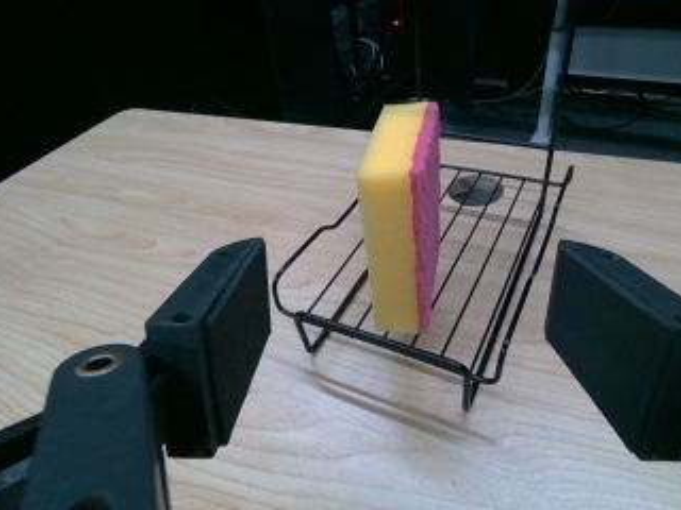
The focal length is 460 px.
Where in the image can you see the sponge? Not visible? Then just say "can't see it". (401,219)
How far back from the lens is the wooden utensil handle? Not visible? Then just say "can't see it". can't see it
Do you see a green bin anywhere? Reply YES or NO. NO.
